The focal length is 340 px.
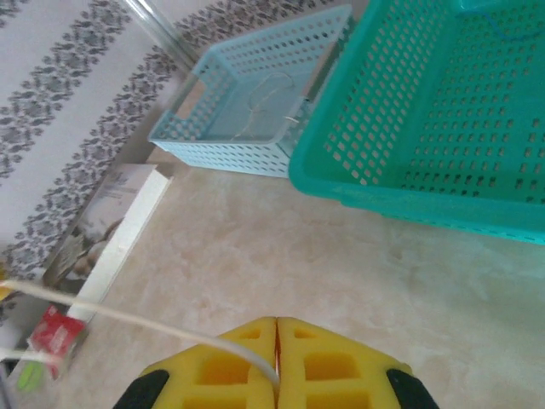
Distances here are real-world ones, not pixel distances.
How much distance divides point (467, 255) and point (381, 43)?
0.208 meters

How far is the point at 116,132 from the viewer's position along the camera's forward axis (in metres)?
0.710

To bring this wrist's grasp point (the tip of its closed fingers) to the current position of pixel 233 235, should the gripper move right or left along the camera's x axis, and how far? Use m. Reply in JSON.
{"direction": "left", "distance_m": 0.050}

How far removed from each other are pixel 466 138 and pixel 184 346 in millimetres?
363

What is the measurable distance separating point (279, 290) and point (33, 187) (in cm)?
54.3

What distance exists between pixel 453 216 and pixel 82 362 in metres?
0.519

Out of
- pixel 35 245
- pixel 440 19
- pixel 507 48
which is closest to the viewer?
pixel 507 48

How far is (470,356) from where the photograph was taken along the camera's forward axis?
22.7 centimetres

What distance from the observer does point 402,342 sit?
0.256m

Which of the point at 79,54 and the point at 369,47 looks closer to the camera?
the point at 369,47

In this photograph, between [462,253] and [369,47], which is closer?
[462,253]

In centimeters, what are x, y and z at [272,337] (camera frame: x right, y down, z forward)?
(0.0, 3.0, 7.7)

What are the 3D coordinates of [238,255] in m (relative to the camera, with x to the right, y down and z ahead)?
(-0.042, 0.057, 0.406)

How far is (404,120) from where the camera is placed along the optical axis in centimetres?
34.1

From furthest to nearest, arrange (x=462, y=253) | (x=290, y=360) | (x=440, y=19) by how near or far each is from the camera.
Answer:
(x=440, y=19)
(x=462, y=253)
(x=290, y=360)

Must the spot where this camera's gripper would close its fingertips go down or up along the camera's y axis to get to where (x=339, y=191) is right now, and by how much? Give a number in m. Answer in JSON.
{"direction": "up", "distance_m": 0.047}

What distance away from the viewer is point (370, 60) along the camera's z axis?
0.310m

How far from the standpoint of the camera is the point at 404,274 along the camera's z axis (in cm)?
28.1

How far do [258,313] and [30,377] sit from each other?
0.438m

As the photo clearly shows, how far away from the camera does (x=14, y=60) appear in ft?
1.881

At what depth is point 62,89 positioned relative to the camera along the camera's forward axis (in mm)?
629

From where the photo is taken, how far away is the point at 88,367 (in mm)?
458

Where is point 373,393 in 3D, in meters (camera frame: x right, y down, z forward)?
(0.017, 0.032, 0.057)

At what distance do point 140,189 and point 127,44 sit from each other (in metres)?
0.361

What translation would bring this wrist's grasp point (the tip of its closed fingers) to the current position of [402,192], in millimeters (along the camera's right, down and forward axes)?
(77, -45, 106)

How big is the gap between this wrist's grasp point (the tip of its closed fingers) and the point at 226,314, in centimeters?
29.2
